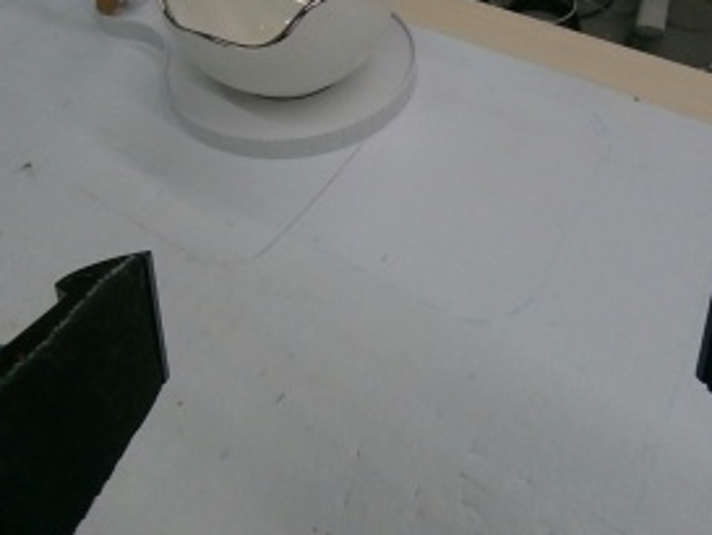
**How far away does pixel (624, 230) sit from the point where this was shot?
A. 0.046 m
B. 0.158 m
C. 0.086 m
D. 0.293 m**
D.

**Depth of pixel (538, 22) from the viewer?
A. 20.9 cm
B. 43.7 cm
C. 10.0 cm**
B.

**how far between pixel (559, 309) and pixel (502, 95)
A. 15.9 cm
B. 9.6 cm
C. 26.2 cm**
A.

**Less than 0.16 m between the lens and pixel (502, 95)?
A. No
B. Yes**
A.

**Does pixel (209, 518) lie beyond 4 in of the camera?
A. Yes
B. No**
A.

